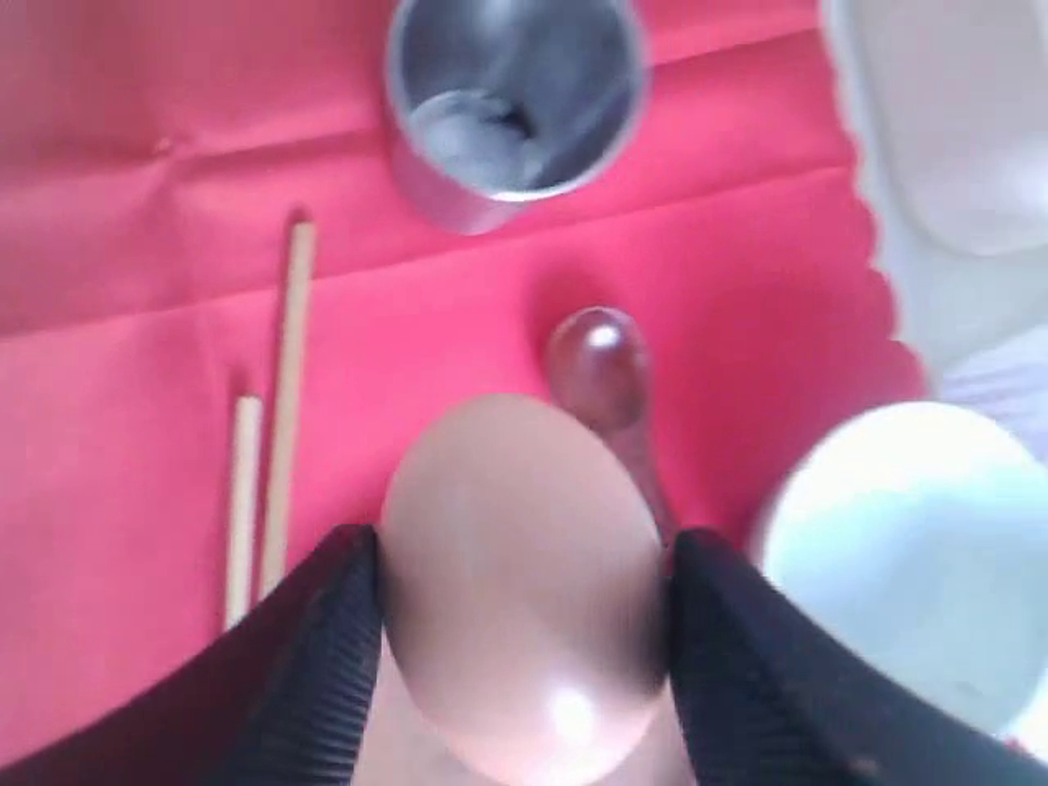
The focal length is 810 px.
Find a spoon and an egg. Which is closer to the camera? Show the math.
Spoon: pixel (595, 352), depth ≈ 30.4 cm
Egg: pixel (526, 588), depth ≈ 10.4 cm
Depths: 10.4 < 30.4
Closer: egg
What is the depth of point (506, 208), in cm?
25.9
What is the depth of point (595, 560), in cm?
10.6
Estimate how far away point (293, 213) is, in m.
0.29
